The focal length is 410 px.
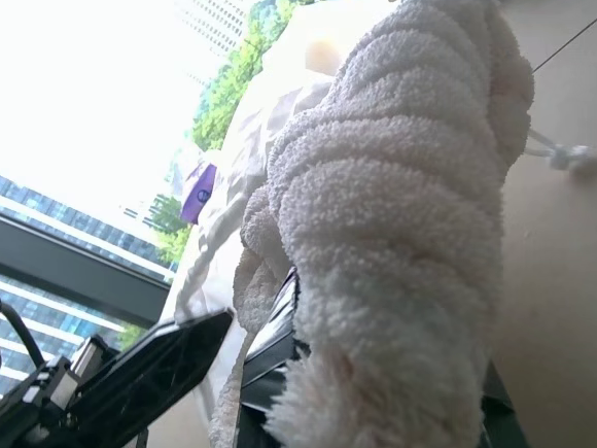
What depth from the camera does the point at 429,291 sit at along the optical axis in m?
0.059

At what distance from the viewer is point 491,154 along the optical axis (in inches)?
2.56

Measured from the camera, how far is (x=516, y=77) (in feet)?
0.285

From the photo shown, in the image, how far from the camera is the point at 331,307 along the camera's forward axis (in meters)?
0.062

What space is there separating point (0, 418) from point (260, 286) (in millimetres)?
111

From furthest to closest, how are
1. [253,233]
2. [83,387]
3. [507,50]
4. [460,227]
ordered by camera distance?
[83,387]
[253,233]
[507,50]
[460,227]

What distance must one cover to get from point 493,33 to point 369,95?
0.111 feet

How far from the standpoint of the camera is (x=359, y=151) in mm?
65

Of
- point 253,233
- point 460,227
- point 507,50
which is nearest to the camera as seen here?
point 460,227

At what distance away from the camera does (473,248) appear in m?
0.060

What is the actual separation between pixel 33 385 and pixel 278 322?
0.139 metres

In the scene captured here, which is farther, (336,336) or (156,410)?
(156,410)

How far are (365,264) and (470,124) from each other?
0.029m

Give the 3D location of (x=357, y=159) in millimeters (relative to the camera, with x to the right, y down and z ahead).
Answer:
(9, -10, 64)

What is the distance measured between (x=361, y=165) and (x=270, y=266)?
0.219 feet

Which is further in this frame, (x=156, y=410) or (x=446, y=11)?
(x=156, y=410)

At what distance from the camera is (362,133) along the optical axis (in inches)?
2.60

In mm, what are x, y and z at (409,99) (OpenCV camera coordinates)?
(18, -21, 67)

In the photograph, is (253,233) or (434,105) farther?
(253,233)

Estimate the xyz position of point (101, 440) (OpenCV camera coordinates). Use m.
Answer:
(-0.077, 0.084, 0.156)

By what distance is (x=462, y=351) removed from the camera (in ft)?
0.195

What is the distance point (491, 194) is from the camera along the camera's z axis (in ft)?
0.206
